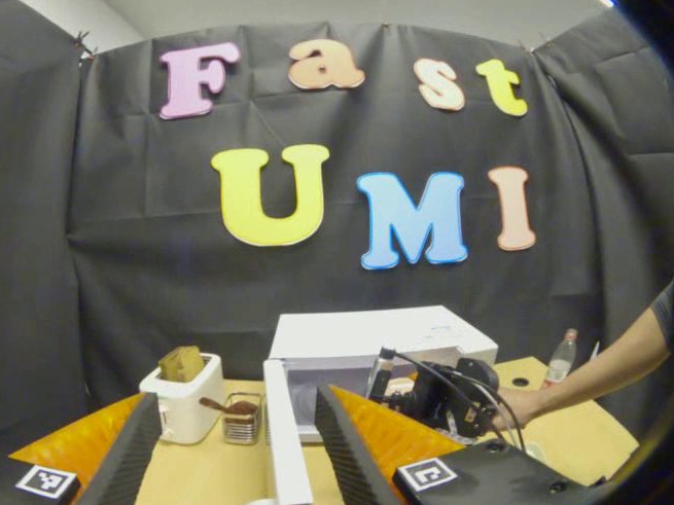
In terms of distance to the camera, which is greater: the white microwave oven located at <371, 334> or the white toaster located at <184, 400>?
the white microwave oven
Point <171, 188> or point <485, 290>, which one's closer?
point <171, 188>
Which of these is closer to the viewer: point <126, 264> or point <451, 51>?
point <126, 264>
